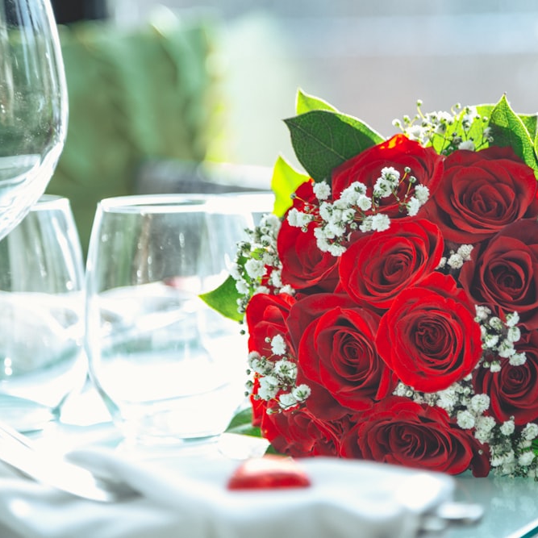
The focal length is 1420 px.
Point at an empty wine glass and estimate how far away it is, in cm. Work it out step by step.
Pixel: (165, 315)
Edge pixels: (160, 194), (168, 441)
Span in the image = √((168 - 160)² + (441 - 194)²) = 247 px
True span ≈ 13.2 cm
Depth = focal length × true span / span in the image = 1420 × 13.2 / 247 = 75.9 cm
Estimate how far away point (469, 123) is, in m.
0.747
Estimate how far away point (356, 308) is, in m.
0.702
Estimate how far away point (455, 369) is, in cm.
68.5
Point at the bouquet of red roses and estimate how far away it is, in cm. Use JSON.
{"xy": [441, 298], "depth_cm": 68.7}
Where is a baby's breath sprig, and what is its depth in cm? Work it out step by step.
Pixel: (358, 208)
Edge pixels: (289, 224), (424, 185)
Span in the image = √((424 - 289)² + (224 - 185)²) = 141 px
True span ≈ 7.1 cm
Depth = focal length × true span / span in the image = 1420 × 7.1 / 141 = 71.5 cm
